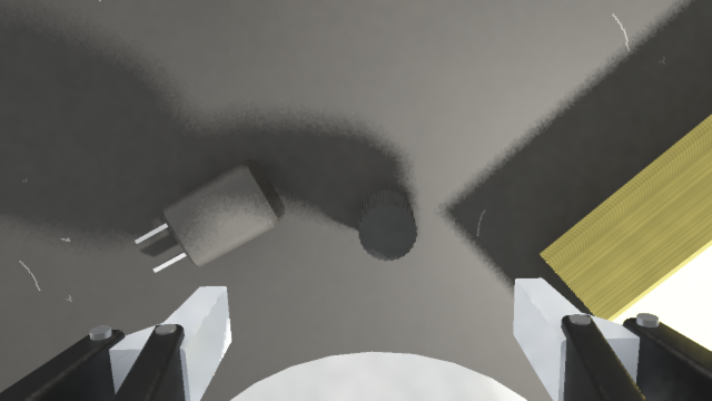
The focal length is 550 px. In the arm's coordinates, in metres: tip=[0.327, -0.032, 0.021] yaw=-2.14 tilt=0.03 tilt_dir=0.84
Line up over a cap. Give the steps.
Cap: at (387, 225)
Spot straight below the gripper: (373, 252)
Offset right in the picture ≈ 0.005 m
Offset up in the picture ≈ 0.018 m
Picture right, in the arm's axes = (cos(yaw), sin(yaw)) = (cos(-2.14), sin(-2.14)) = (-0.539, -0.842)
Picture up, in the arm's axes = (-sin(yaw), cos(yaw)) = (0.842, -0.539)
Move = offset right × picture right + offset up × picture up = 0.005 × (-0.539, -0.842) + 0.018 × (0.842, -0.539) = (0.012, -0.014) m
Goal = tip + move = (0.327, -0.032) + (0.012, -0.014) = (0.339, -0.046) m
Length of the move = √(0.012² + (-0.014)²) = 0.018 m
Lined up before moving (within 0.02 m)? 0.018 < 0.02, so yes
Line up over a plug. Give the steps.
Plug: at (221, 214)
Spot straight below the gripper: (373, 252)
Offset right in the picture ≈ -0.053 m
Offset up in the picture ≈ 0.021 m
Picture right, in the arm's axes = (cos(yaw), sin(yaw)) = (cos(-2.14), sin(-2.14)) = (-0.539, -0.842)
Picture up, in the arm's axes = (-sin(yaw), cos(yaw)) = (0.842, -0.539)
Move = offset right × picture right + offset up × picture up = -0.053 × (-0.539, -0.842) + 0.021 × (0.842, -0.539) = (0.046, 0.033) m
Goal = tip + move = (0.327, -0.032) + (0.046, 0.033) = (0.373, 0.001) m
Length of the move = √(0.046² + 0.033²) = 0.057 m
Lined up before moving (within 0.02 m)? 0.057 ≥ 0.02, so no
